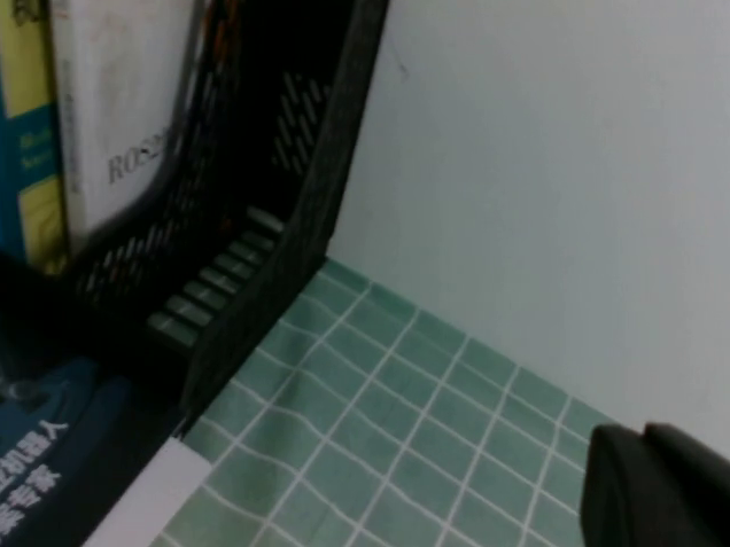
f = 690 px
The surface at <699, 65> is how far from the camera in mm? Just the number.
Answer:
422
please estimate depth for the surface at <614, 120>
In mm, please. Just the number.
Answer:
460
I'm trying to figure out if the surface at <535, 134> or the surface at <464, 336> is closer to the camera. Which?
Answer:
surface at <535, 134>
